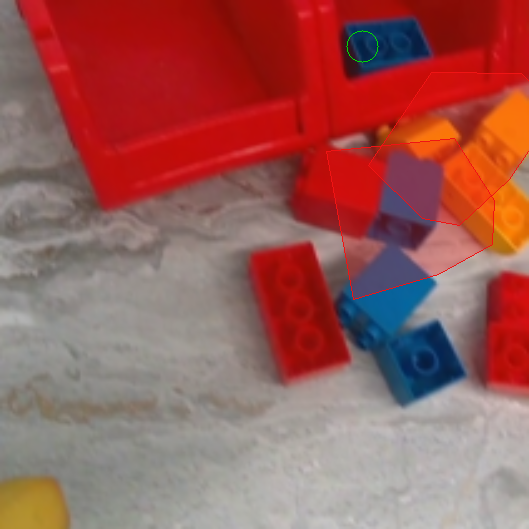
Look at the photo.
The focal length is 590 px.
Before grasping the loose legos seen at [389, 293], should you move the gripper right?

Yes.

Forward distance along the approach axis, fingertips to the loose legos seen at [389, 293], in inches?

~7 inches.

